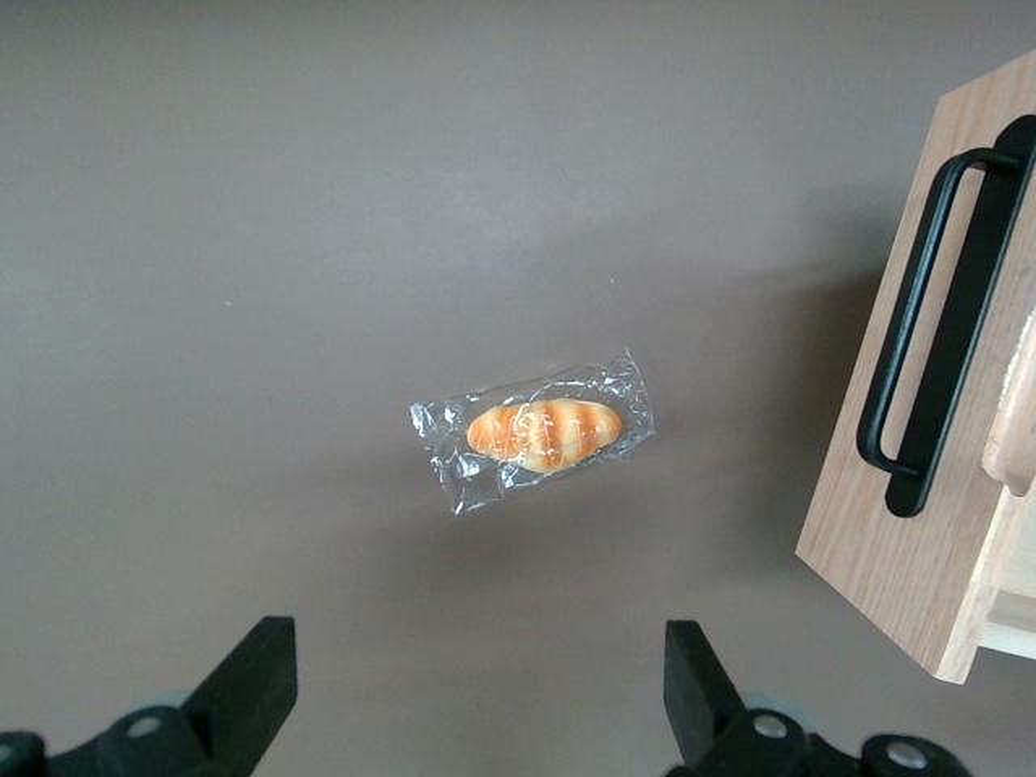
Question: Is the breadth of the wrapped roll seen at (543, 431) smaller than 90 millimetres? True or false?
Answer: true

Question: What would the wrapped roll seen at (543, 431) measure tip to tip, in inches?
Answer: about 5.1 inches

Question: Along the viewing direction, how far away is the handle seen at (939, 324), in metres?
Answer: about 0.322 metres

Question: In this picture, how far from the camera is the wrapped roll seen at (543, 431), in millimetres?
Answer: about 523 millimetres

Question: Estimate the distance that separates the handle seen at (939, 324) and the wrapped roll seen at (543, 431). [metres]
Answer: about 0.290 metres

